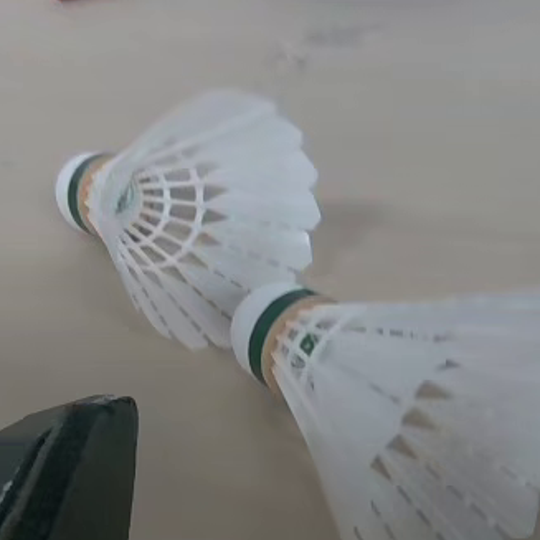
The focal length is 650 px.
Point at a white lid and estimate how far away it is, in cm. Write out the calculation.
Position in the image: (248, 311)
Opposite edges: (235, 356), (277, 283)
Size in the image = sqrt((277 - 235)^2 + (356 - 283)^2) = 84 px
True size ≈ 2.0 cm
Distance = focal length * true size / size in the image = 650 * 2.0 / 84 = 15.5 cm
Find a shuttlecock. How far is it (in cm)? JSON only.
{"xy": [425, 407], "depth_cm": 11.9}
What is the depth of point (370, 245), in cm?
19.2
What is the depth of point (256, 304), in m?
0.15
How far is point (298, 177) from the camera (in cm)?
17.0
